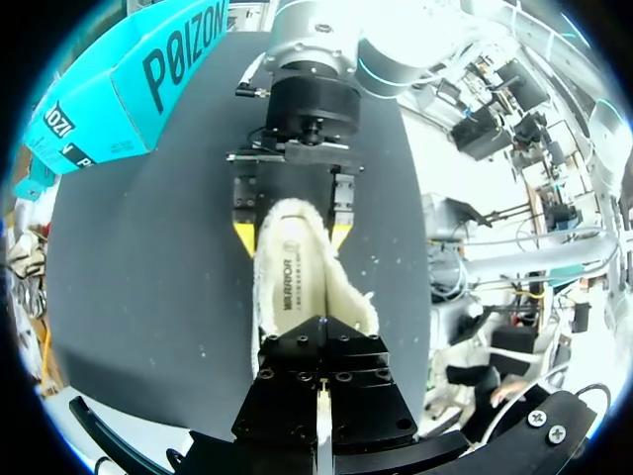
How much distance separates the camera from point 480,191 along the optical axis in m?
1.74

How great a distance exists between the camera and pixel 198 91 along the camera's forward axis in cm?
22.9

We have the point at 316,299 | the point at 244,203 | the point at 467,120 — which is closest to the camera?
the point at 244,203

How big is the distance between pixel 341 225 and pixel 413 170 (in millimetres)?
223

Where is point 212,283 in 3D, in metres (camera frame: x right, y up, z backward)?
(-0.120, -0.044, -0.204)

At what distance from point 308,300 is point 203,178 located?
190 millimetres

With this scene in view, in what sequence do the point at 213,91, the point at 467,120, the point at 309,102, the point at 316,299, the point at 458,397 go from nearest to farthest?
1. the point at 309,102
2. the point at 316,299
3. the point at 213,91
4. the point at 458,397
5. the point at 467,120

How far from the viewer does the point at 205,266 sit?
0.670 feet

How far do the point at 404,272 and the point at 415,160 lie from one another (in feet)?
4.73

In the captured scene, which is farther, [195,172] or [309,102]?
[195,172]

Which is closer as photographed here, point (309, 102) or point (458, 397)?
point (309, 102)

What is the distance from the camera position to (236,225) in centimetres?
18.1

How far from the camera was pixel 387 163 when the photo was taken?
12.47 inches

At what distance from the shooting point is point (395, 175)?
317mm

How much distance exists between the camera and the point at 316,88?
0.11 meters

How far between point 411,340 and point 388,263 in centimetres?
12.9

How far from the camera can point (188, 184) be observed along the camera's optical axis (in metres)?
0.21

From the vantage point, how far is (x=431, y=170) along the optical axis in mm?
1457

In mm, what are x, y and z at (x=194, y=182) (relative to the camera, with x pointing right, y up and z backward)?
(-156, 74, -213)

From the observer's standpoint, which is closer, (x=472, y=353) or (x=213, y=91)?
(x=213, y=91)

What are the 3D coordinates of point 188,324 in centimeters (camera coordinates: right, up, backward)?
(-14.9, -9.0, -18.6)

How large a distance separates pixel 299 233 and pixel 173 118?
0.873 feet

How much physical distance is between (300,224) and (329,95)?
0.13m
